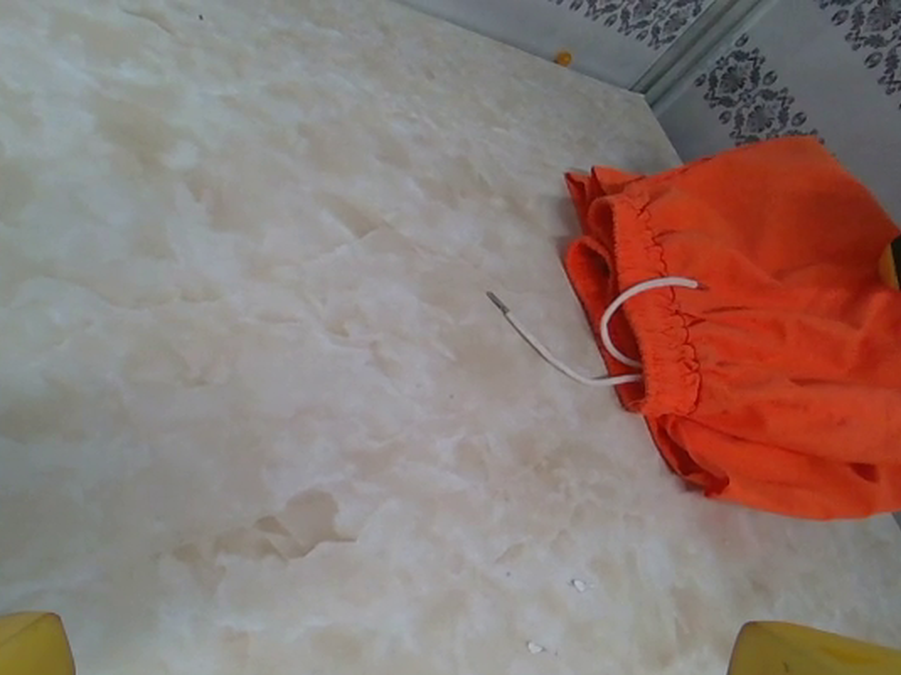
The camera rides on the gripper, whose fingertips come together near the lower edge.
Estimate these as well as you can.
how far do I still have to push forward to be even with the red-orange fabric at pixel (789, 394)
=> Still 33.4 cm.
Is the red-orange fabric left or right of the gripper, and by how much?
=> 26.1 cm right to line up with the red-orange fabric.
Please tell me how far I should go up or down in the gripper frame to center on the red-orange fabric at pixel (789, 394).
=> In the gripper frame, the vertical correction needed to align with the red-orange fabric at pixel (789, 394) is 11.3 cm down.
